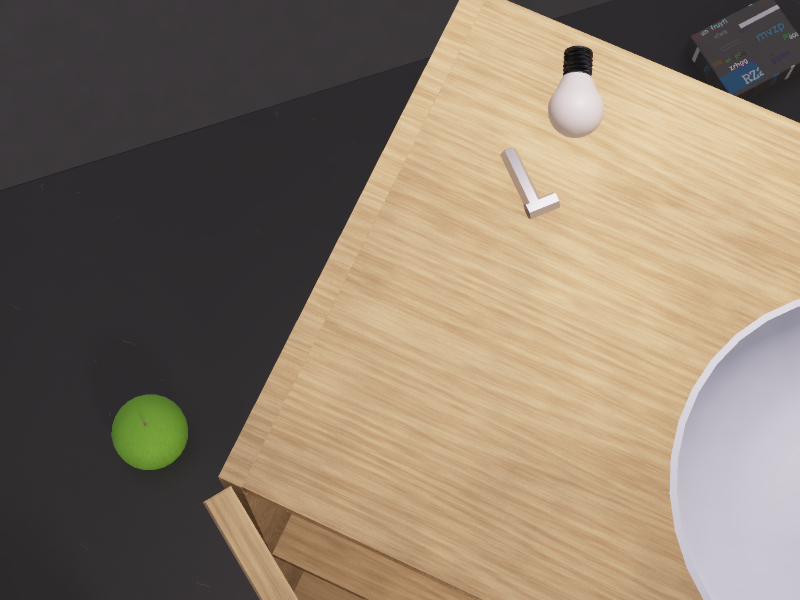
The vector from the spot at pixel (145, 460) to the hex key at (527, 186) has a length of 0.65 metres.
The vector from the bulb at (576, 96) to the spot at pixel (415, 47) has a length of 1.80 metres.
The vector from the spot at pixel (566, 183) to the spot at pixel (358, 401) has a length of 0.14 metres.
